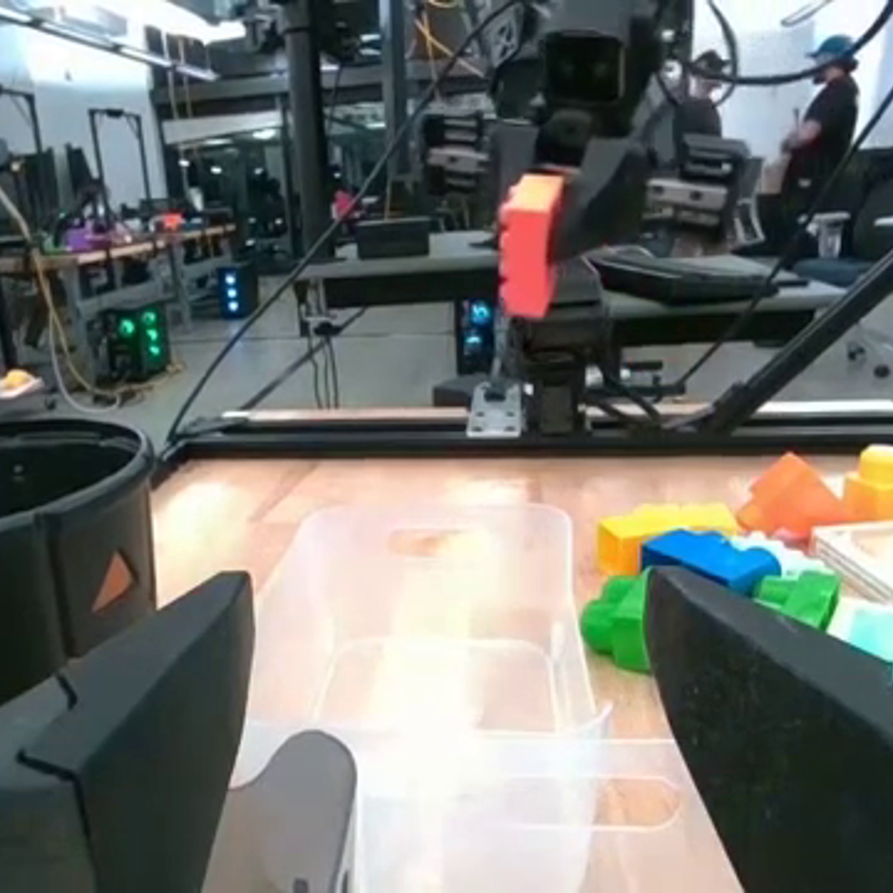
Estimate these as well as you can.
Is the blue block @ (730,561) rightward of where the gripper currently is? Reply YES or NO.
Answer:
YES.
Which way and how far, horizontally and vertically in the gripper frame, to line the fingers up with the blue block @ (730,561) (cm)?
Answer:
Right by 17.6 centimeters; down by 13.9 centimeters.
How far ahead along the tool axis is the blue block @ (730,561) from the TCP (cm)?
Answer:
27.7 centimeters.
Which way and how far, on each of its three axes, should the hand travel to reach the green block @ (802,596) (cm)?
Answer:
Right by 20.1 centimeters; down by 14.4 centimeters; forward by 25.0 centimeters.
